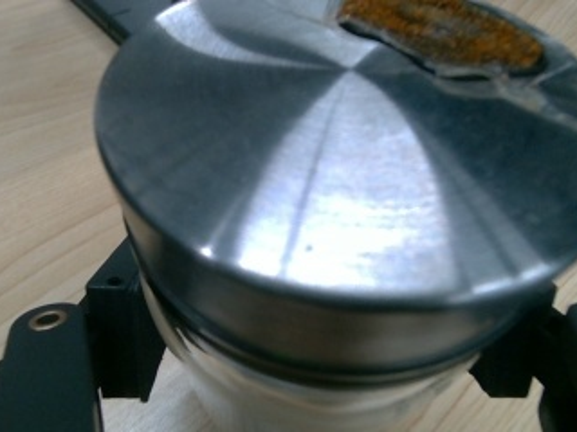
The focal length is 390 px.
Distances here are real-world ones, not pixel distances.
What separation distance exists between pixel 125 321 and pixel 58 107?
0.569 ft

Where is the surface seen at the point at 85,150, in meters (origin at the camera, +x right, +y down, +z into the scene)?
(-0.097, -0.032, 0.180)

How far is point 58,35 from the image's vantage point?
0.784 ft

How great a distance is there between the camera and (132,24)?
0.760 feet

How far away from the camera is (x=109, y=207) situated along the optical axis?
160 millimetres

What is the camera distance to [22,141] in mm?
179

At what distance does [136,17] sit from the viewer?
0.778 ft

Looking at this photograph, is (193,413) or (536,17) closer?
(193,413)

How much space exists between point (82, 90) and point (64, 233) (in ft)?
0.319

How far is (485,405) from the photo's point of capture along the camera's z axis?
0.133 metres

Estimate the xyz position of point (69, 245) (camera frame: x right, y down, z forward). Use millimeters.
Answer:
(-86, 12, 147)

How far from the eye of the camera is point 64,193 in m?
0.162

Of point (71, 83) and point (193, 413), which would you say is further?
point (71, 83)

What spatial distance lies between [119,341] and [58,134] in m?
0.154

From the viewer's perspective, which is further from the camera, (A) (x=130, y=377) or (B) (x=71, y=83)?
(B) (x=71, y=83)

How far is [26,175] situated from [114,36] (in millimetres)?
115

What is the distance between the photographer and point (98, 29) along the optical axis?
247 millimetres
